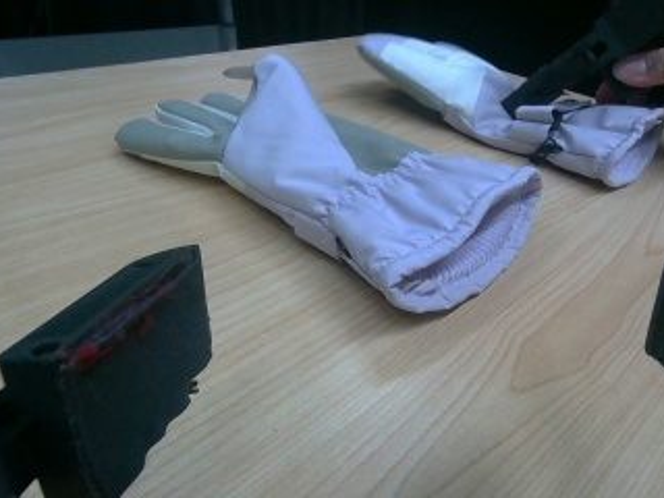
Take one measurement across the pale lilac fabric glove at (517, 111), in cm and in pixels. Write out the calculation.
Physical span ≈ 21.7 cm
Endpoints: (379, 70), (653, 151)
Span in the image = √((653 - 379)² + (151 - 70)²) = 286 px
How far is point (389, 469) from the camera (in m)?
0.132
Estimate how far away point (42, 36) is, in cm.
136.0
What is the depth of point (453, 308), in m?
0.191
